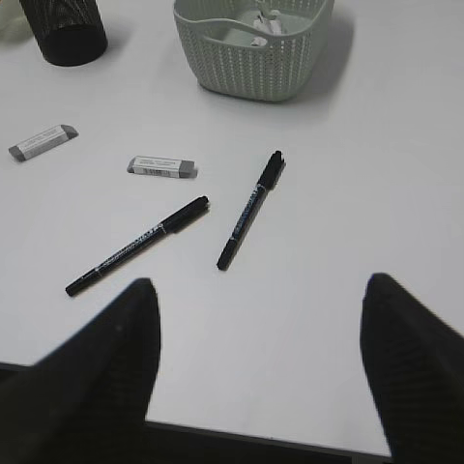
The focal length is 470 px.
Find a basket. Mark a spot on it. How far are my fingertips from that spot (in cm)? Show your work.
Where the fingertips would meet: pixel (263, 313), depth ≈ 12.1 cm
Basket: pixel (251, 48), depth ≈ 45.2 cm
Ahead = object depth - fingertip depth = 45.2 - 12.1 = 33.1 cm
Right of the fingertips ≈ -1.4 cm
Down from the fingertips ≈ -18.3 cm
Straight-line distance = √(ahead² + right² + down²) = √(33.1² + (-1.4)² + (-18.3)²) = 37.8 cm
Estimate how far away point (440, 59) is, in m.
0.56
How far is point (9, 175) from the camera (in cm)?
45.5
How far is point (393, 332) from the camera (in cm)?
9.7
